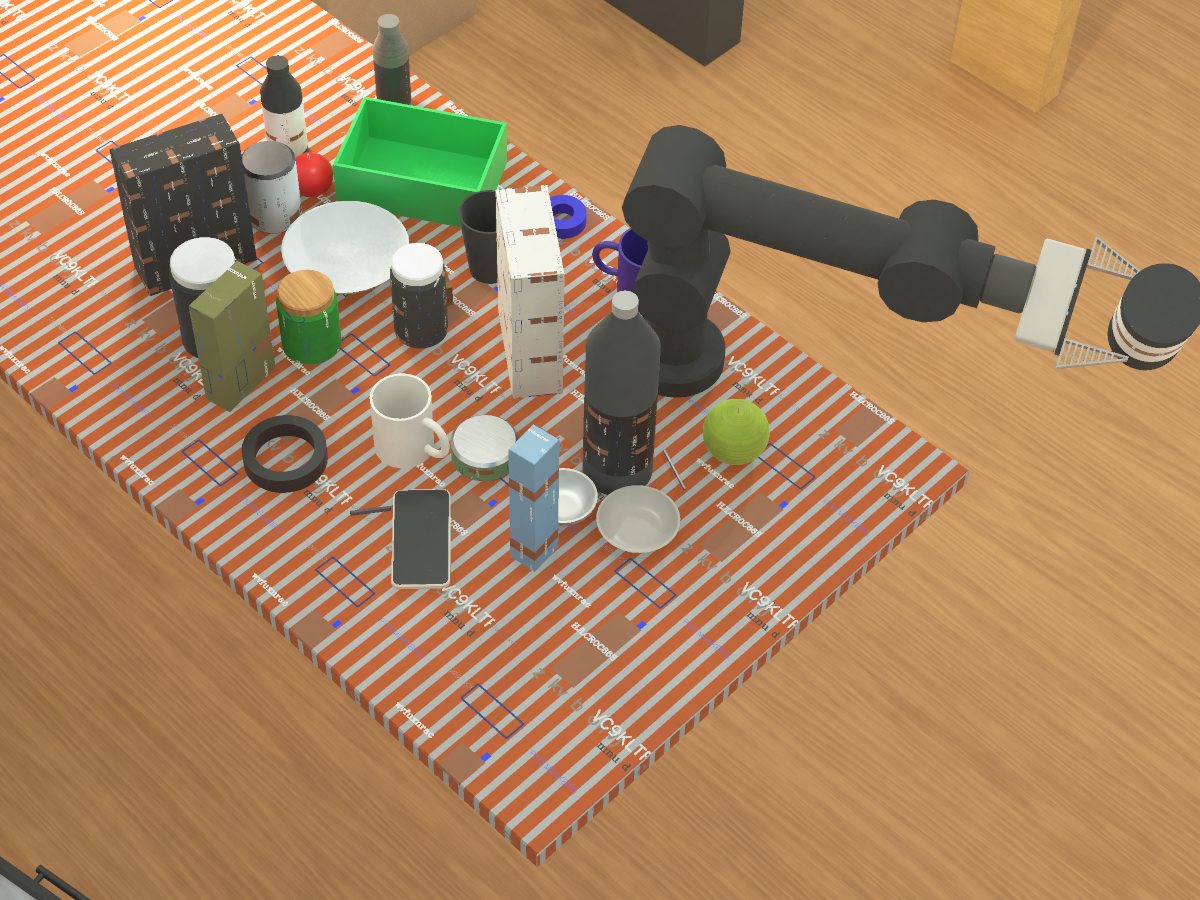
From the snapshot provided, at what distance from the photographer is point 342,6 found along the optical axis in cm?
423.8

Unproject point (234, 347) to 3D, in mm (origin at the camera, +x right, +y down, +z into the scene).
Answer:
(-454, -127, 2684)

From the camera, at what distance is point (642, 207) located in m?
2.544

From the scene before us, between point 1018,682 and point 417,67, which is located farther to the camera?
point 417,67

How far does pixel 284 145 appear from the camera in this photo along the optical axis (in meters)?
2.897

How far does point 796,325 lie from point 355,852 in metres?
1.335

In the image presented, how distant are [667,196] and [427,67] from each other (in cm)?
206.3

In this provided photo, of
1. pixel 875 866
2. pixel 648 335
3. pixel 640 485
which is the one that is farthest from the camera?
pixel 875 866

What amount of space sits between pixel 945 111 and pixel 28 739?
7.259ft

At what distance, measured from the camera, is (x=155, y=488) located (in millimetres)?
2672

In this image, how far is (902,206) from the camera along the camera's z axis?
425.0 centimetres

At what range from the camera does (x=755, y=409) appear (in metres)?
2.680

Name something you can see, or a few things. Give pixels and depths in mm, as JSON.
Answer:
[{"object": "bottle", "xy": [620, 397], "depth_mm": 2531}]

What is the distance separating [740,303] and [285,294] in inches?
59.20

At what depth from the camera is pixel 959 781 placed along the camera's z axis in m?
3.448

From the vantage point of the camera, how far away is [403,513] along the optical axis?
2.646 m

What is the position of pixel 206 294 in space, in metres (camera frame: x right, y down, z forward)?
(-0.480, -0.190, 2.636)

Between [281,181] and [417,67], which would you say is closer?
[281,181]
